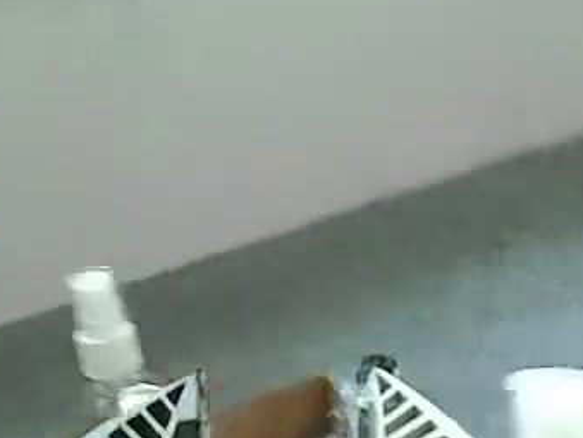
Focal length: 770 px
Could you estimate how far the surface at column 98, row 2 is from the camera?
17.7 inches
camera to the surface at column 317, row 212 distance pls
23.2 inches
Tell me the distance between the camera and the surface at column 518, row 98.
25.4 inches
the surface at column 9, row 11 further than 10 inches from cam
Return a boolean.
true
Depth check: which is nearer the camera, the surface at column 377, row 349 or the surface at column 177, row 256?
the surface at column 377, row 349
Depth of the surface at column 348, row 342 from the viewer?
18.8 inches
